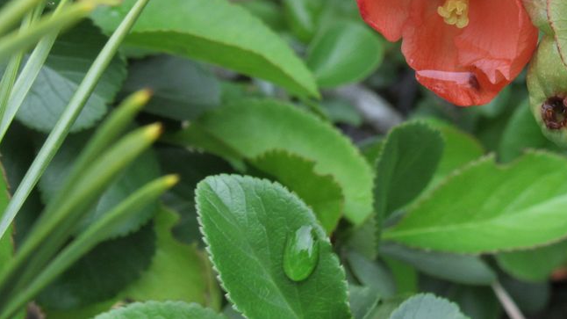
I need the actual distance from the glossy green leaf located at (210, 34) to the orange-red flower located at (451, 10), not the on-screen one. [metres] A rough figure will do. 0.07
